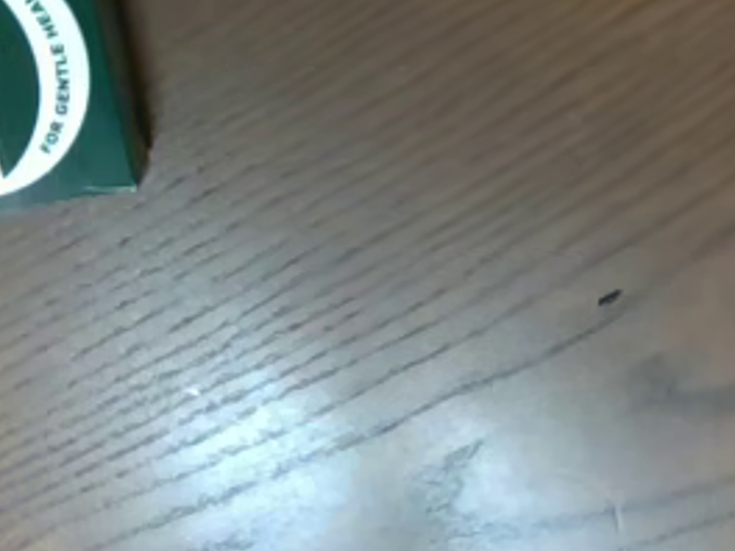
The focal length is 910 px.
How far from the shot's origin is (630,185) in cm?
23.5

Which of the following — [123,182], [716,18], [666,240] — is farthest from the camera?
[666,240]

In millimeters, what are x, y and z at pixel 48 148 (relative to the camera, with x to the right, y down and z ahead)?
(-67, -27, 189)

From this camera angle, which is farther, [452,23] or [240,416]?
[240,416]

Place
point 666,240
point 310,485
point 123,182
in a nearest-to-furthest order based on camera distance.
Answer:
point 123,182, point 666,240, point 310,485

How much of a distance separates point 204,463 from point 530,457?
0.093m

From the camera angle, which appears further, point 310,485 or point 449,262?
point 310,485

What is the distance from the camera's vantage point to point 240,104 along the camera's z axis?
8.55 inches

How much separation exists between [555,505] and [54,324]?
153 millimetres

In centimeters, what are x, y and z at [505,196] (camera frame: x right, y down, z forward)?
(3.6, -2.1, 23.3)

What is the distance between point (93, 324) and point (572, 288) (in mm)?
127

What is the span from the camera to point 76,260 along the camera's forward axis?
0.230 metres

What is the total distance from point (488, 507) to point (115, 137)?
0.156 meters

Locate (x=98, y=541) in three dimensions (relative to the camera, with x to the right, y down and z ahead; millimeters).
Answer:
(-76, 75, 264)

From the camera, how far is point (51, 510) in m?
0.259

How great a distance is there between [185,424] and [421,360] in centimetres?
6.7

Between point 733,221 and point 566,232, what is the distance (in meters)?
0.047

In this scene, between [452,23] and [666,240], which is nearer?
[452,23]

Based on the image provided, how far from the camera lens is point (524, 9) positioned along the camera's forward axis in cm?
21.4

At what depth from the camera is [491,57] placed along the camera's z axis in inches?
8.57

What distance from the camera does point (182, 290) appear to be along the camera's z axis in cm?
23.6

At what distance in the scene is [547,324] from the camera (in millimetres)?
250

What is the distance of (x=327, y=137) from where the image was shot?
0.222 metres
